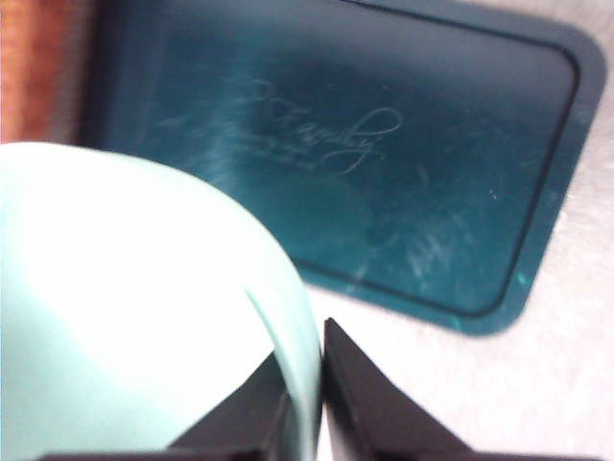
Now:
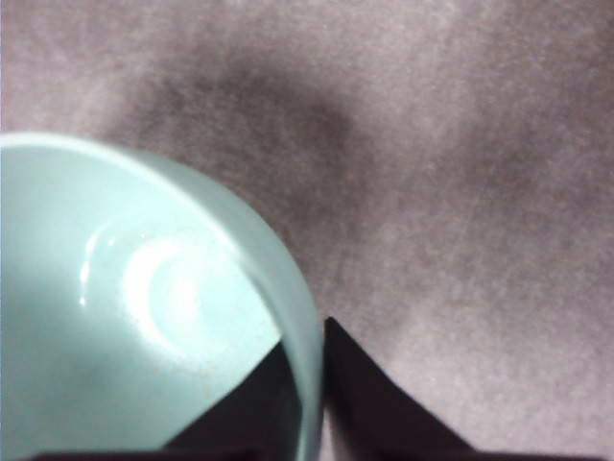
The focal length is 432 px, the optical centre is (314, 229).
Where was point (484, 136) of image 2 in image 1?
hidden
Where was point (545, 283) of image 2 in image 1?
out of view
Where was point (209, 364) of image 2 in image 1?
out of view
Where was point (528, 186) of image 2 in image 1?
hidden
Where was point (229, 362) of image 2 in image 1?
out of view
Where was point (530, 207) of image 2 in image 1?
hidden
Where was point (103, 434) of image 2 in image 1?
out of view
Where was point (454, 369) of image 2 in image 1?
out of view
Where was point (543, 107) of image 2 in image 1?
hidden
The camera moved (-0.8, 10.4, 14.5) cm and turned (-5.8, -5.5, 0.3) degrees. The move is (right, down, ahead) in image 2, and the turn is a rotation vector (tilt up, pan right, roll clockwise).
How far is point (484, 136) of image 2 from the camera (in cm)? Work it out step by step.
Match in image 1: hidden, so can't triangulate
Estimated depth: about 11.7 cm
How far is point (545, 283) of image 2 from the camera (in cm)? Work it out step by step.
Match in image 1: out of view, so can't triangulate
Estimated depth: about 12.2 cm
